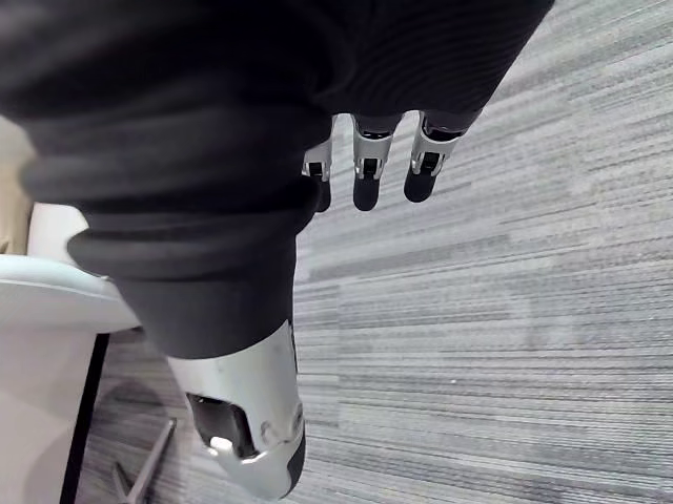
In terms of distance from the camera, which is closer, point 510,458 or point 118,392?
point 510,458

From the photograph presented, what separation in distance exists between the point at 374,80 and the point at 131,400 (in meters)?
1.387

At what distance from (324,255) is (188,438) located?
664 millimetres

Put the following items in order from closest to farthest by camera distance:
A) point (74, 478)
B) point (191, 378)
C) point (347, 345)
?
point (191, 378), point (347, 345), point (74, 478)

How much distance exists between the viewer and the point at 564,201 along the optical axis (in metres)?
0.542

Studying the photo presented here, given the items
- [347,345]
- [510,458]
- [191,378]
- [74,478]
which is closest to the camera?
[191,378]

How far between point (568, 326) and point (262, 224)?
609 mm

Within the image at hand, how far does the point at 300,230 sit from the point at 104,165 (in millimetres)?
33

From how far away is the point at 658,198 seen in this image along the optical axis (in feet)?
1.562

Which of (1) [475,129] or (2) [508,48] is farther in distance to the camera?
(1) [475,129]

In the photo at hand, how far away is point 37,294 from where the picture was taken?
0.576m

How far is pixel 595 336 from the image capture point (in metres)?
0.485

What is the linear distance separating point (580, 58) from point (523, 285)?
0.436m

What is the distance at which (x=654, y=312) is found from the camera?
1.488ft

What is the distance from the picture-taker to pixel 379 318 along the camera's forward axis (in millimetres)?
675

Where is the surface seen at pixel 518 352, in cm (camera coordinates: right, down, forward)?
(32.2, 14.9, 53.3)

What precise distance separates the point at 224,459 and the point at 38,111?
7.2 cm

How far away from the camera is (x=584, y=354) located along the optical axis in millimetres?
488

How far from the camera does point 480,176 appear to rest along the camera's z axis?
0.628m

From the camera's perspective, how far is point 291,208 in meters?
0.060

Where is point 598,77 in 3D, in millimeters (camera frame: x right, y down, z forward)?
(481, -329, 553)

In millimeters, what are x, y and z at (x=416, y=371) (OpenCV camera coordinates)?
(173, 207, 610)

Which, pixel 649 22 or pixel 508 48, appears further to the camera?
pixel 649 22
